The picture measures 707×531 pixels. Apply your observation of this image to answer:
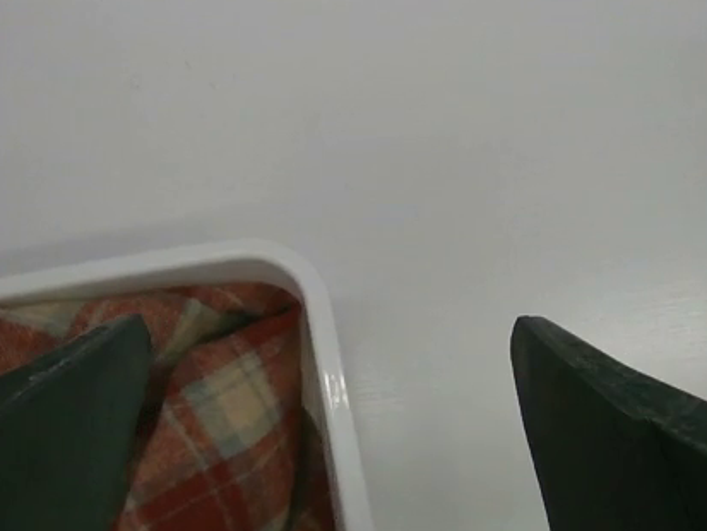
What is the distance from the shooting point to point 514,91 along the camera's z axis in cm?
54.4

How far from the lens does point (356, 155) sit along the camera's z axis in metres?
0.531

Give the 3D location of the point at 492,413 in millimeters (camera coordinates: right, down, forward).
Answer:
(99, 106, 480)

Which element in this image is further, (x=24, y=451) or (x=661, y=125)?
(x=661, y=125)

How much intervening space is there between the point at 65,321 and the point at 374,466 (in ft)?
0.762

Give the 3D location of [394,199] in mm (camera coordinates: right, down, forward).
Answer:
(32, -51, 522)

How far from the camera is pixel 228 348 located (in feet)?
1.186

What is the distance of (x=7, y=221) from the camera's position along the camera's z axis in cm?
51.8

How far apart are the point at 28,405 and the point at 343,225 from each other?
42.6 centimetres

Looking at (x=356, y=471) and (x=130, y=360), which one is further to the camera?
(x=356, y=471)

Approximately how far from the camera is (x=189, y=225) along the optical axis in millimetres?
517

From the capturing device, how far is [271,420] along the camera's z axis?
36.8cm

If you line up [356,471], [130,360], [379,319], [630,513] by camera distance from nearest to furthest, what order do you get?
[630,513] → [130,360] → [356,471] → [379,319]

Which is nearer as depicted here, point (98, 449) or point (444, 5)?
point (98, 449)

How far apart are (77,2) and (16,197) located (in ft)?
0.600

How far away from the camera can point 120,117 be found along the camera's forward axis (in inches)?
21.35

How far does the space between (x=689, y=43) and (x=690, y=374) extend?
0.277m

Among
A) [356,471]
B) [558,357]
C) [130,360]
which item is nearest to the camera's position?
[558,357]

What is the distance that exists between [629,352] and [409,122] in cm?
24.2

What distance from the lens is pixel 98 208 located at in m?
0.521

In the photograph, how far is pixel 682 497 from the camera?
72 mm

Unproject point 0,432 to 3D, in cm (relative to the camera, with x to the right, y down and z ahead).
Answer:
(-4.7, 2.2, 8.8)

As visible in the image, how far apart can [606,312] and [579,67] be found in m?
0.205
